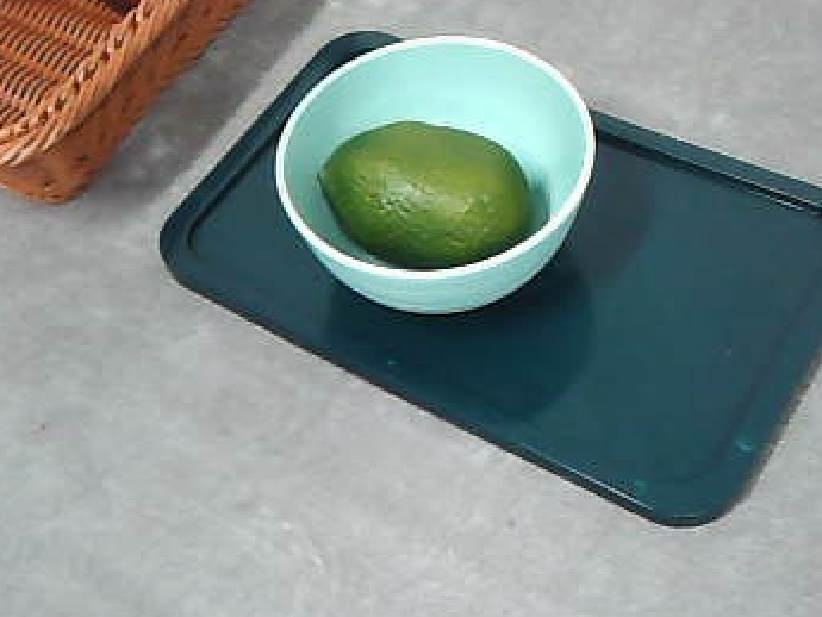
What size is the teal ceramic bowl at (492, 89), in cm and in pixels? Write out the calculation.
Real size ≈ 11.7 cm
Opposite edges: (302, 102), (566, 235)
Size in pixels = √((566 - 302)² + (235 - 102)²) = 296 px
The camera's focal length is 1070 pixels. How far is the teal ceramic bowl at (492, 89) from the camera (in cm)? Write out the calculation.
Depth = focal length · real size / size in pixels = 1070 · 11.7 / 296 = 42.3 cm
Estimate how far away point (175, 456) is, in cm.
42.0
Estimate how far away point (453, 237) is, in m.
0.404
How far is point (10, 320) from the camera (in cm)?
46.5
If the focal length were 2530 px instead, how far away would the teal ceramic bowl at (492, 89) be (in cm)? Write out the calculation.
Depth = focal length · real size / size in pixels = 2530 · 11.7 / 296 = 100.0 cm
